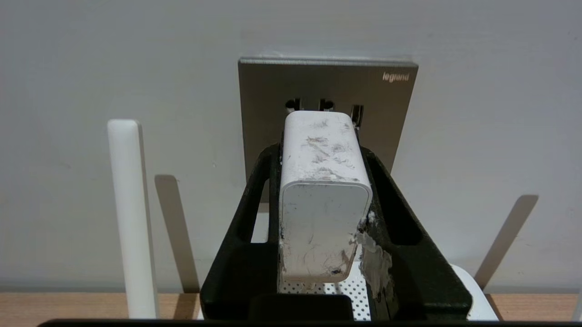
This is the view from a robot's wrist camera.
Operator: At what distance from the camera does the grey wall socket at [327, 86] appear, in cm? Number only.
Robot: 13.9
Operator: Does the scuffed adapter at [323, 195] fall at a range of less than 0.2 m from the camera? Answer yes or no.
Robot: yes
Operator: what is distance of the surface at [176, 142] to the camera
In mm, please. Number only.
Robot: 165
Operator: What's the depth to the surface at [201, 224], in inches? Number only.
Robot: 7.9
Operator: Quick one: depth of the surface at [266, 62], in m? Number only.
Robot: 0.133
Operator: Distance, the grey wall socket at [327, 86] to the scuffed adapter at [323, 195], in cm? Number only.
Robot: 6.9
